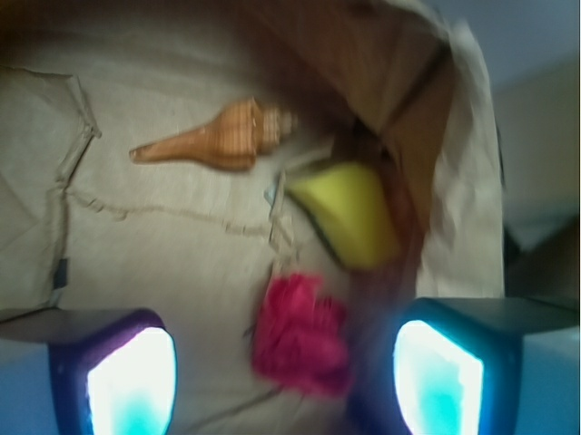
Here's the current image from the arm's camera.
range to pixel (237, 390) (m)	0.17
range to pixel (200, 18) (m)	0.16
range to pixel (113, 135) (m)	0.15
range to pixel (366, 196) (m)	0.16
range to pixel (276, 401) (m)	0.17
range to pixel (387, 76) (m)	0.11
